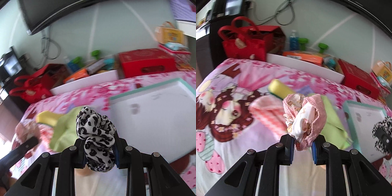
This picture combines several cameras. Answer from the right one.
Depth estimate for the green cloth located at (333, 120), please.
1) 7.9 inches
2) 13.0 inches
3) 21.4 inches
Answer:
1
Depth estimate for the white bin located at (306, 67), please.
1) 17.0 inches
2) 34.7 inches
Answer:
1
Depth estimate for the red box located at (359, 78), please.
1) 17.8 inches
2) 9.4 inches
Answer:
1
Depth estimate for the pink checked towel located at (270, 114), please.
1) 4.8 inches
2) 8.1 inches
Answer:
2
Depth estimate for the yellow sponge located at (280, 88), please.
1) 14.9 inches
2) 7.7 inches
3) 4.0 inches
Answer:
2
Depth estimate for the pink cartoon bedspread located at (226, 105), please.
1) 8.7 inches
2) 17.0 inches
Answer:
1
